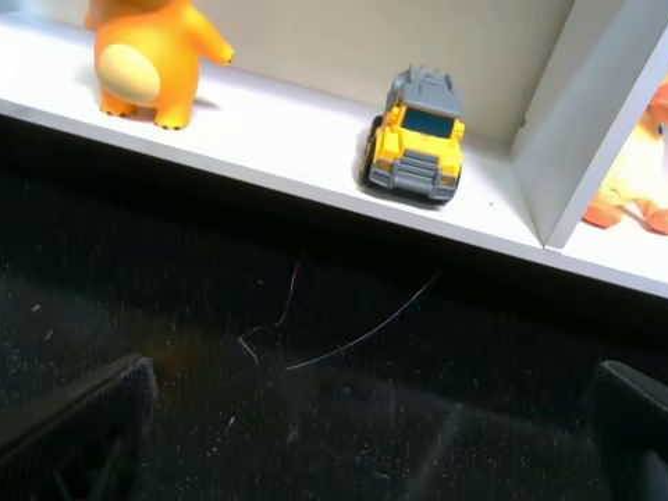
Prompt: Calculate the distance from the point at [544, 209] to the point at [336, 180]. [mm] Digits only.
Response: 147

Prompt: Distance, the point at [59, 124] to the point at [376, 473] in mm? Digits only.
Response: 303

Prompt: Next, the distance between the point at [210, 38] and the point at [123, 256]. [mm] Digits only.
Response: 171

